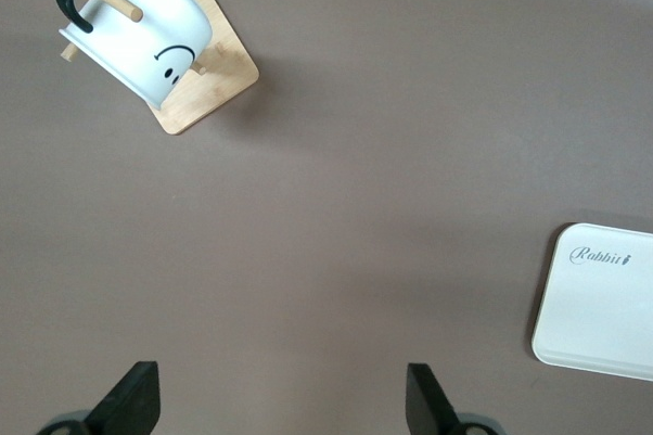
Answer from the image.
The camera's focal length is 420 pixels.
<question>Distance and direction, both horizontal and vertical, from the gripper's aim to the cup near (148, 53) (cm)?</question>
<answer>11.4 cm left and 18.1 cm up.</answer>
<question>How far forward must the end effector still travel before its fingertips come level with the cup near (148, 53) (cm)?</question>
<answer>17.3 cm.</answer>
